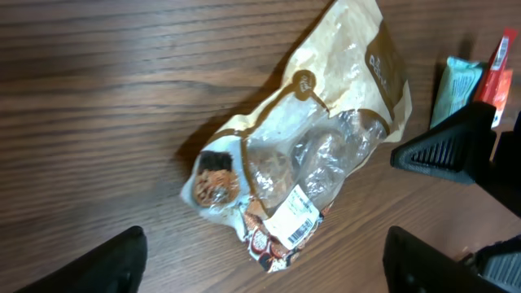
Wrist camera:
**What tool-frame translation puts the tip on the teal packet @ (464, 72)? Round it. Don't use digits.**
Right by twenty-two centimetres, up by two centimetres, forward by twenty-two centimetres.

